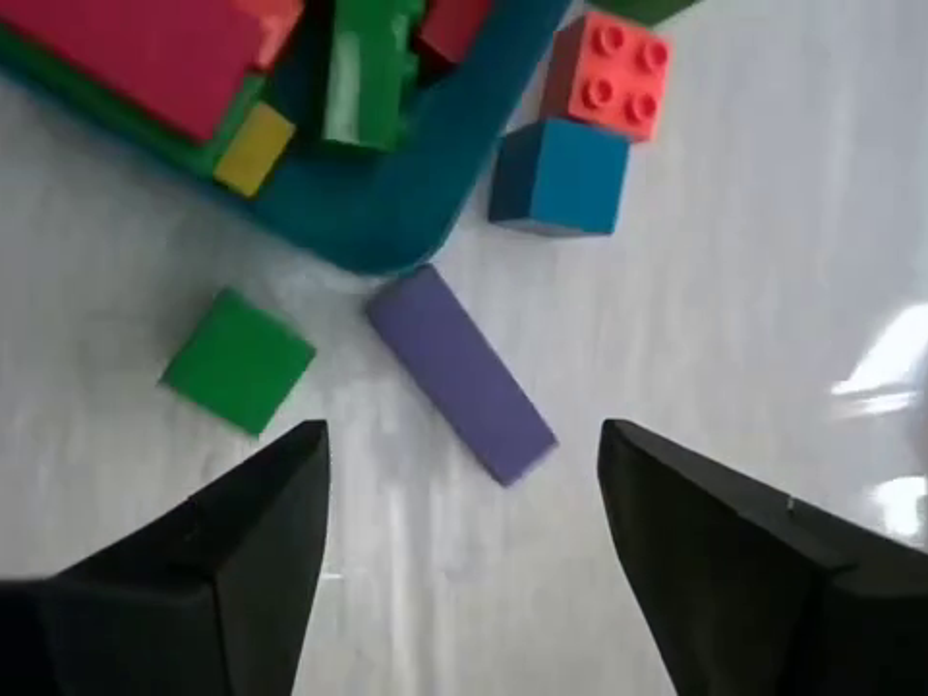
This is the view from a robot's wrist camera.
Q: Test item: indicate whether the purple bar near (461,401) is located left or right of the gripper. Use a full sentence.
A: In the photo, the purple bar near (461,401) is found to the right of the gripper.
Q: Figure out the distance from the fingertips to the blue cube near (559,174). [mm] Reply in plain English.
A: Straight-line range from the fingertips to the blue cube near (559,174): 114 millimeters.
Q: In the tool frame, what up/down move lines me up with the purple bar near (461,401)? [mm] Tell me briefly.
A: Move the gripper 34 millimeters down.
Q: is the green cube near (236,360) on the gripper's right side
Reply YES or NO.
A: NO
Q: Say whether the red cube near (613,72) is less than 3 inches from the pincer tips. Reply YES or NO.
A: NO
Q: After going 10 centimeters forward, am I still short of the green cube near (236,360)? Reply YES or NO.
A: NO
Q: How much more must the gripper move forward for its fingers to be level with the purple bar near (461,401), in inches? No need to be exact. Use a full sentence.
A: Along the tool axis, the purple bar near (461,401) sits beyond the tool tip by 4 inches.
